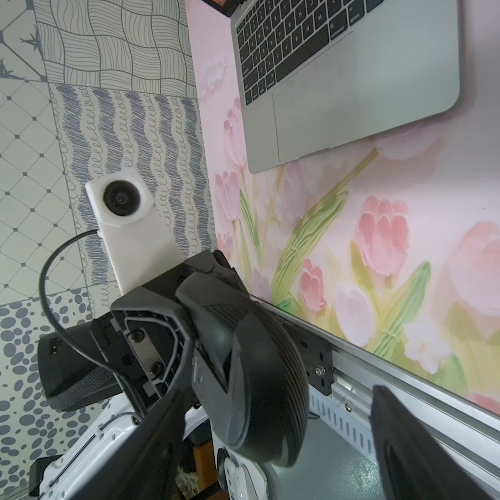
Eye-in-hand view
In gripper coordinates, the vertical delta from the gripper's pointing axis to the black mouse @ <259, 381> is 0.8 cm up.
